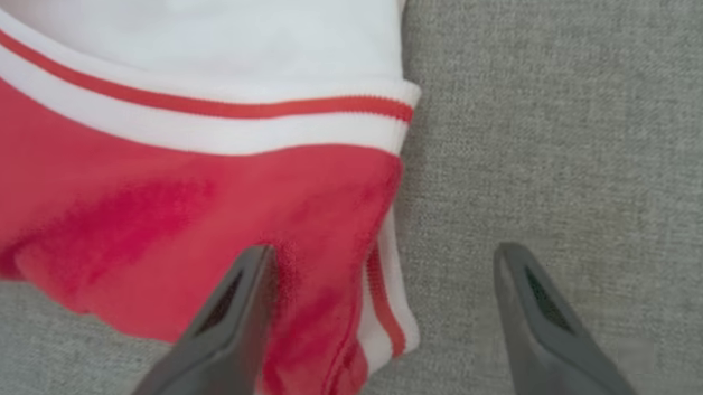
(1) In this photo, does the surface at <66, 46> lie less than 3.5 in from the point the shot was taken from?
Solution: No
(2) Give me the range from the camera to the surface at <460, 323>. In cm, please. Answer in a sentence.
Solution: The depth of the surface at <460, 323> is 11.9 cm.
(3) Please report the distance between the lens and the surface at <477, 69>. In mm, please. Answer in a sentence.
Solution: The estimated depth of the surface at <477, 69> from the camera is 131 mm.
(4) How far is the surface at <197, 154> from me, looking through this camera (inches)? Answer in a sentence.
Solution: The surface at <197, 154> has a depth from the camera of 5.1 in.
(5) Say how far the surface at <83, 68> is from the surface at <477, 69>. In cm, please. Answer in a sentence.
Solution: In the real scene, the surface at <83, 68> and the surface at <477, 69> are separated by 9.6 cm, point to point.
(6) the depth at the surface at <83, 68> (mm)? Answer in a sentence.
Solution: The distance from the camera to the surface at <83, 68> is 139 mm.
